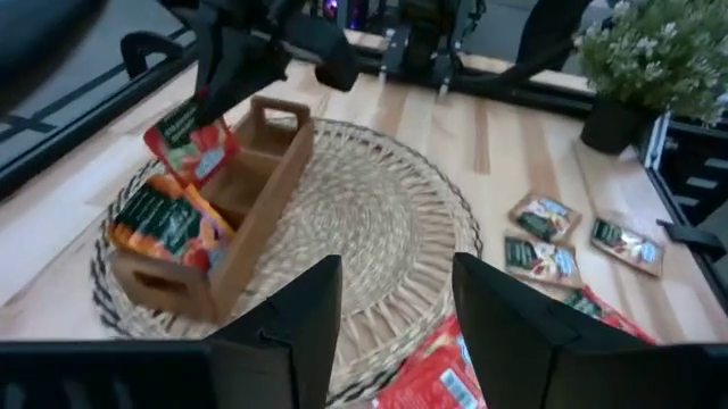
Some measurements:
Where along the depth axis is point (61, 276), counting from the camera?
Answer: 310 millimeters
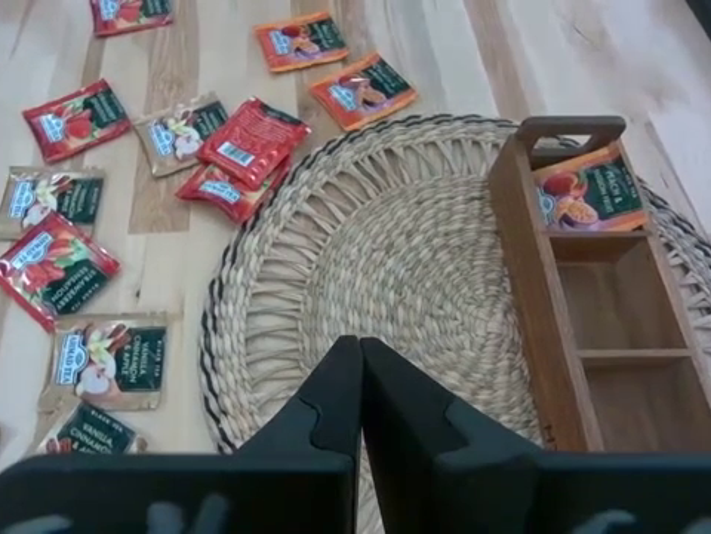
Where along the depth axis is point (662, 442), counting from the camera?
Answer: 300 millimeters
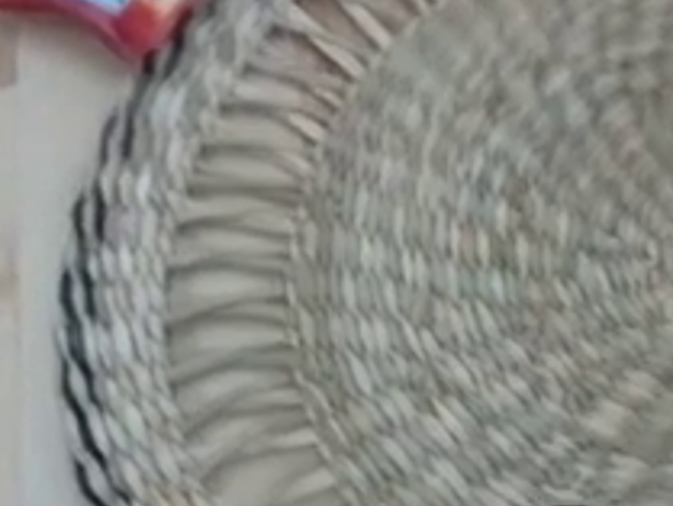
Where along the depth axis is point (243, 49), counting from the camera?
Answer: 348 millimeters
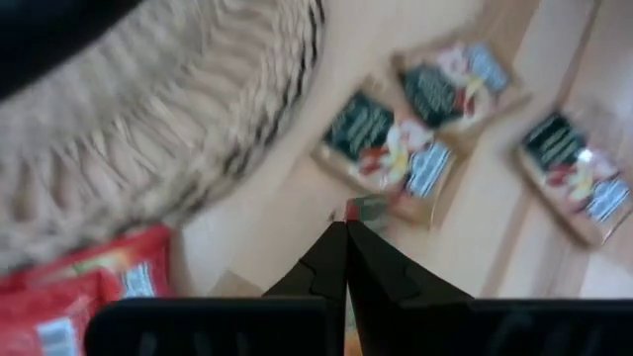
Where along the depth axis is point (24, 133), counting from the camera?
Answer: 159 millimeters
